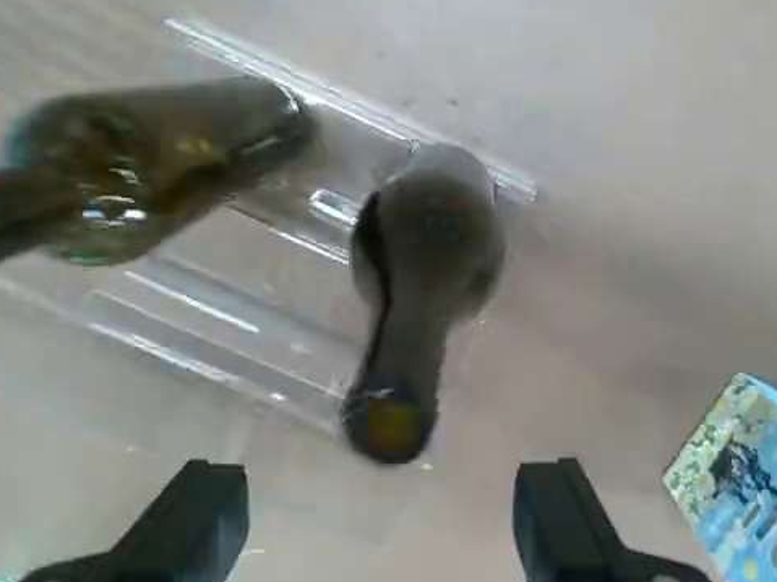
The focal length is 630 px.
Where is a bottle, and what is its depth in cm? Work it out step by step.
Location: (104, 172)
Endpoints: (84, 96), (114, 261)
Apparent size = sqrt((114 - 84)^2 + (261 - 96)^2) = 168 px
Real size ≈ 6.5 cm
Distance from the camera = focal length * real size / apparent size = 630 * 6.5 / 168 = 24.4 cm
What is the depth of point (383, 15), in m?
0.449
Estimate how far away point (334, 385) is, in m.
0.541
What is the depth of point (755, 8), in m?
0.434
